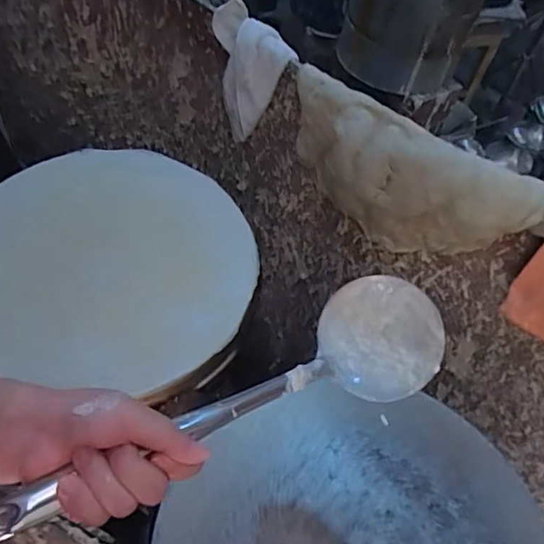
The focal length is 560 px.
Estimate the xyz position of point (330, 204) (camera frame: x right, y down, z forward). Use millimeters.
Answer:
(90, -106, 867)

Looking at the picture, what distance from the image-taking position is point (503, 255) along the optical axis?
71.3cm

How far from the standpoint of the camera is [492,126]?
2.101 m

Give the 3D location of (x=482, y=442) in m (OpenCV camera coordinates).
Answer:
(0.226, 0.183, 0.623)

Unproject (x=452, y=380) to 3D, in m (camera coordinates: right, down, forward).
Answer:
(0.275, 0.165, 0.879)

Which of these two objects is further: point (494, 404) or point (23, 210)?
point (494, 404)

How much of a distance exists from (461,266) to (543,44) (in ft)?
6.726

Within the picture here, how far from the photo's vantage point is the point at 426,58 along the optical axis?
1.575m

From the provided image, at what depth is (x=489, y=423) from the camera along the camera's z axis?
2.846 ft

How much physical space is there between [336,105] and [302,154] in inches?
4.37

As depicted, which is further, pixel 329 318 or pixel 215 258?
pixel 215 258

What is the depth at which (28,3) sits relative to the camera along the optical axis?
1.201m

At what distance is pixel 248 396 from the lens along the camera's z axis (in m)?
0.394

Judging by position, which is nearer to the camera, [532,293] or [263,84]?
[532,293]

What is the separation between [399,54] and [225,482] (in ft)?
4.663

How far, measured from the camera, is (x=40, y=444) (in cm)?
32.5

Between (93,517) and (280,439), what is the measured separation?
0.933 feet

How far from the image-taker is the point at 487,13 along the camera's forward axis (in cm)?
187.9

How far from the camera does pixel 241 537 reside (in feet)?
1.710

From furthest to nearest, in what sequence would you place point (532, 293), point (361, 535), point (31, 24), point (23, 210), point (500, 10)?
point (500, 10)
point (31, 24)
point (23, 210)
point (532, 293)
point (361, 535)

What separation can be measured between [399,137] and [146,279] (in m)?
0.372

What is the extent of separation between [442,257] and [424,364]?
366mm

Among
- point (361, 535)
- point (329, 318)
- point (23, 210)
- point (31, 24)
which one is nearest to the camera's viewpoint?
point (329, 318)
